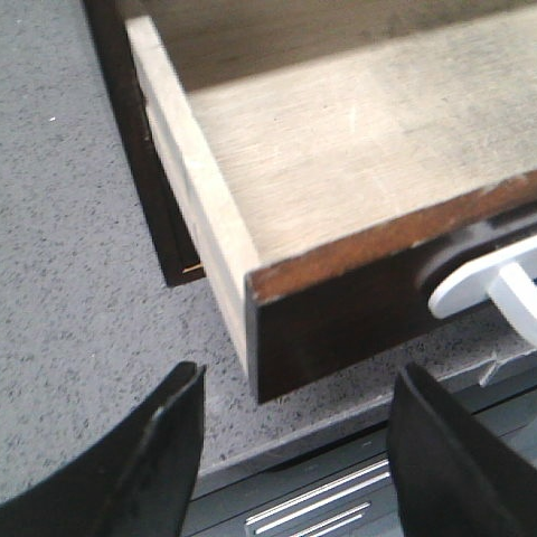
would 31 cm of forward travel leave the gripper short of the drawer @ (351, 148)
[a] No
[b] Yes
[a] No
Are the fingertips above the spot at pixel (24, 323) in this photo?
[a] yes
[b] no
[b] no
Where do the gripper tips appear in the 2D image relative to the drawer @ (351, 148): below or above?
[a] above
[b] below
[b] below
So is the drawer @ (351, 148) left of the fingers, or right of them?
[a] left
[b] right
[b] right
